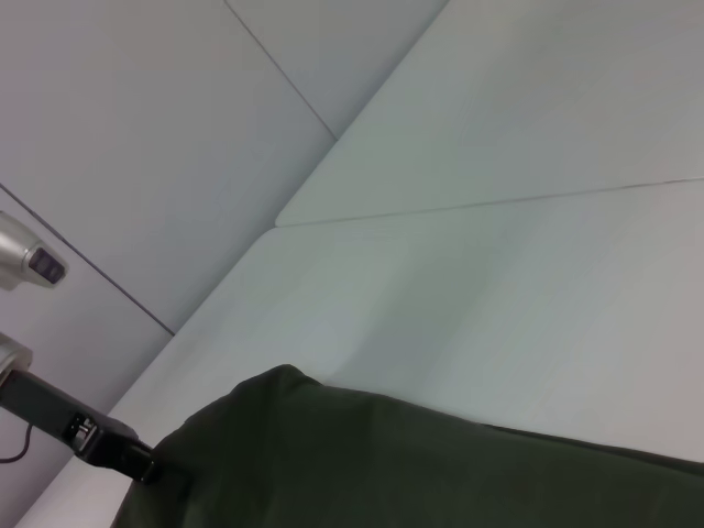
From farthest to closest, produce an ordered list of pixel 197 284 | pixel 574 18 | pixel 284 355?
pixel 197 284 > pixel 574 18 > pixel 284 355

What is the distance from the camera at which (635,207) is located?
47.6 cm

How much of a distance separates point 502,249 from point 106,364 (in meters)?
0.559

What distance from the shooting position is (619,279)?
43.5cm

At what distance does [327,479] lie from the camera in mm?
454

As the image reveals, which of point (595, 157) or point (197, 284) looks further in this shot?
point (197, 284)

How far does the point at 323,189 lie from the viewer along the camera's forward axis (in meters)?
0.918

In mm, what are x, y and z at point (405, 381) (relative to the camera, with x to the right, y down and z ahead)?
(35, 86, 502)

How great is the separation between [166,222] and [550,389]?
0.629 meters

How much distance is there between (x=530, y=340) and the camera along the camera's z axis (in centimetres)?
44.7

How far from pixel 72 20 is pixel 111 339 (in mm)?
394

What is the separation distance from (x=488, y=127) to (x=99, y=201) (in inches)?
19.18

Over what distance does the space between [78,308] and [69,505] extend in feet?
0.779

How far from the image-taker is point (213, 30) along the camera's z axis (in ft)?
2.981

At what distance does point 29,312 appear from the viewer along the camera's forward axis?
31.70 inches

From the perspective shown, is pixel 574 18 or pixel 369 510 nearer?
pixel 369 510

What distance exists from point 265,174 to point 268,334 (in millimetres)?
343

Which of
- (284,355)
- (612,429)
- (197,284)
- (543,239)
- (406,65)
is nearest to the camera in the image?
(612,429)

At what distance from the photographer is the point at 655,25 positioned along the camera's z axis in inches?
25.36

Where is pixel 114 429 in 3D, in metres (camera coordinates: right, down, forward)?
(-0.205, 0.137, 0.566)

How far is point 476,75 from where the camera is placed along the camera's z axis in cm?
85.1

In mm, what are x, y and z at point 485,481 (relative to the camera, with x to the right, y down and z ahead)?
(70, 118, 369)

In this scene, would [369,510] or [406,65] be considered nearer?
[369,510]
